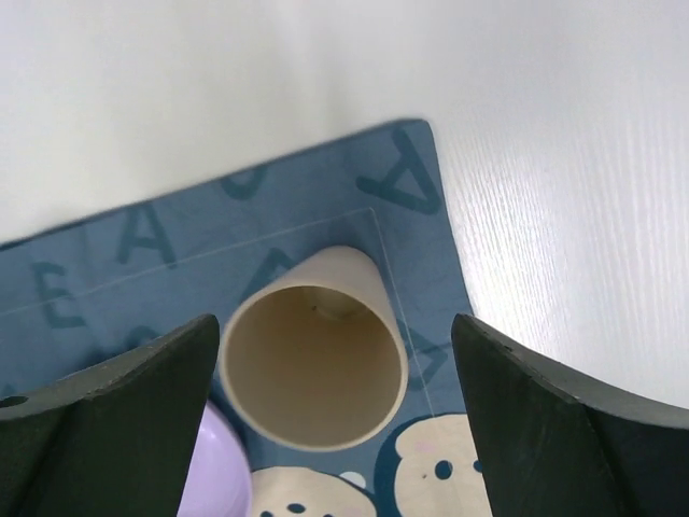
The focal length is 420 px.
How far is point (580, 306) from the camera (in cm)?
30.0
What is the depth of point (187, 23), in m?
0.279
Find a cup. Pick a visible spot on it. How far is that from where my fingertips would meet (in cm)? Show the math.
Where the fingertips would meet: pixel (333, 319), depth ~ 14.9 cm
Cup: pixel (314, 366), depth ~ 26.1 cm
Ahead = object depth - fingertip depth = 26.1 - 14.9 = 11.2 cm
Right of the fingertips ~ -1.5 cm
Down from the fingertips ~ 4.4 cm
Distance = sqrt(ahead**2 + right**2 + down**2) = sqrt(11.2**2 + (-1.5)**2 + 4.4**2) = 12.1 cm
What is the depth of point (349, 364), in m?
0.262
